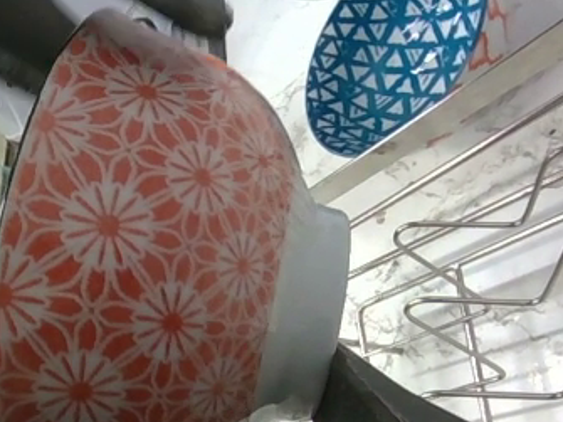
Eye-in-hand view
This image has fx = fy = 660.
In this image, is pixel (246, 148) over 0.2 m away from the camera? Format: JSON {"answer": false}
